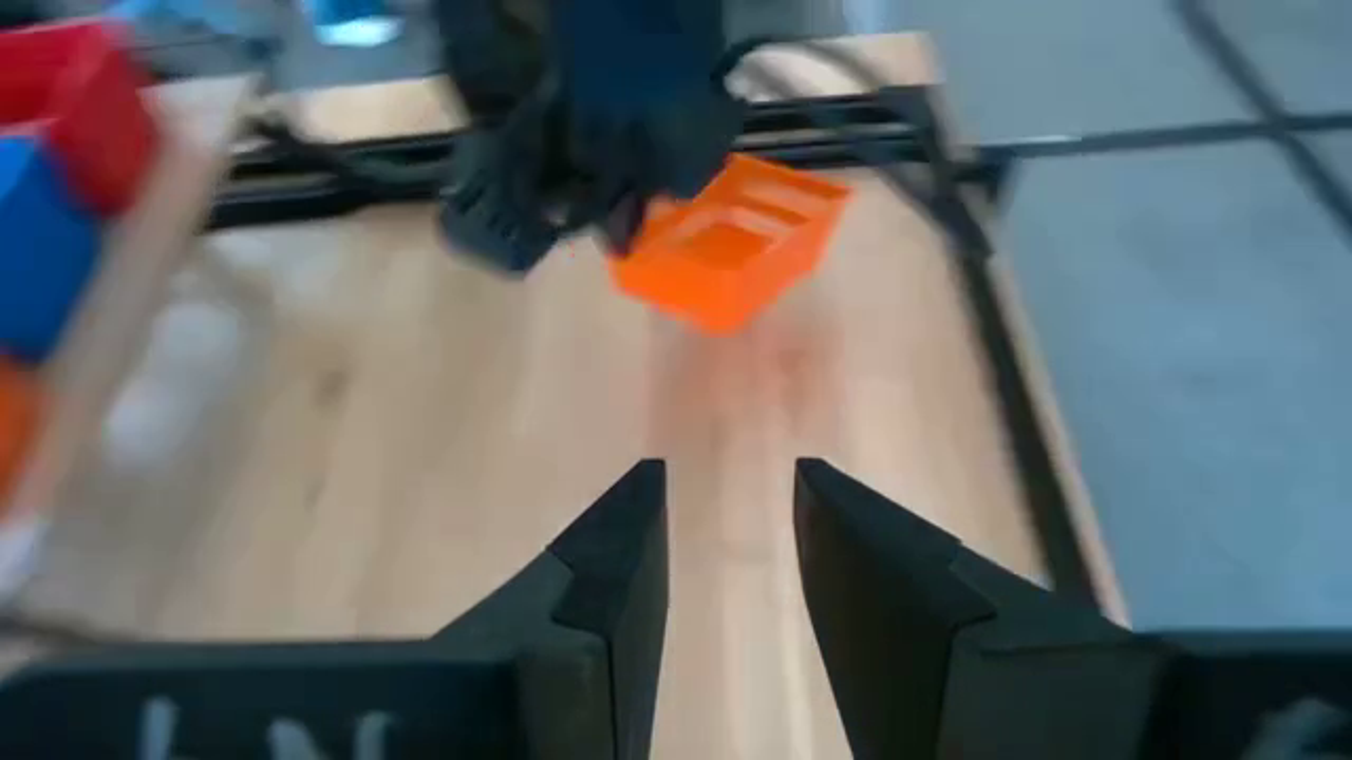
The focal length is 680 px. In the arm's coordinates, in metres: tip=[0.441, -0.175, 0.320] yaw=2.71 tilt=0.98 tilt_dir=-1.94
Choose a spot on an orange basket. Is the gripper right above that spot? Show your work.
Orange basket: at (22, 393)
Spot straight below the gripper: (746, 746)
Error right in the image ≈ -0.362 m
Error up in the image ≈ 0.140 m
Image right, in the arm's axes = (cos(yaw), sin(yaw)) = (cos(2.71), sin(2.71)) = (-0.908, 0.418)
Image up, in the arm's axes = (-sin(yaw), cos(yaw)) = (-0.418, -0.908)
Move = error right × image right + error up × image up = -0.362 × (-0.908, 0.418) + 0.140 × (-0.418, -0.908) = (0.270, -0.278) m
Goal = tip + move = (0.441, -0.175) + (0.270, -0.278) = (0.711, -0.453) m
Length of the move = √(0.270² + (-0.278)²) = 0.388 m
Lined up (within 0.02 m)? 0.388 ≥ 0.02, so no
